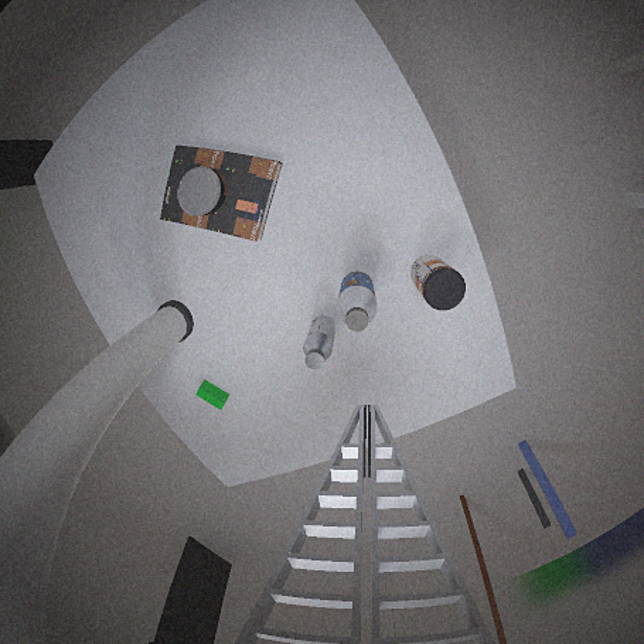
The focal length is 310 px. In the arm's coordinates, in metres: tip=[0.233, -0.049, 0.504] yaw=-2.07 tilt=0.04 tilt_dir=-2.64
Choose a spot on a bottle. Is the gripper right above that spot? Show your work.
Bottle: at (357, 300)
Spot straight below the gripper: (359, 253)
Gap right in the image ≈ -0.004 m
Gap up in the image ≈ -0.043 m
Image right, in the arm's axes = (cos(yaw), sin(yaw)) = (cos(-2.07), sin(-2.07)) = (-0.479, -0.878)
Image up, in the arm's axes = (-sin(yaw), cos(yaw)) = (0.878, -0.479)
Move = gap right × image right + gap up × image up = -0.004 × (-0.479, -0.878) + (-0.043) × (0.878, -0.479) = (-0.036, 0.024) m
New position = tip + move = (0.233, -0.049) + (-0.036, 0.024) = (0.197, -0.025) m
Distance to move = √((-0.036)² + 0.024²) = 0.043 m
Lined up (within 0.02 m)? 0.043 ≥ 0.02, so no
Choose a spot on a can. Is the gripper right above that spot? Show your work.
Can: at (438, 282)
Spot straight below the gripper: (359, 253)
Gap right in the image ≈ 0.112 m
Gap up in the image ≈ -0.021 m
Image right, in the arm's axes = (cos(yaw), sin(yaw)) = (cos(-2.07), sin(-2.07)) = (-0.479, -0.878)
Image up, in the arm's axes = (-sin(yaw), cos(yaw)) = (0.878, -0.479)
Move = gap right × image right + gap up × image up = 0.112 × (-0.479, -0.878) + (-0.021) × (0.878, -0.479) = (-0.072, -0.088) m
New position = tip + move = (0.233, -0.049) + (-0.072, -0.088) = (0.161, -0.137) m
Distance to move = √((-0.072)² + (-0.088)²) = 0.114 m
Lined up (within 0.02 m)? 0.114 ≥ 0.02, so no
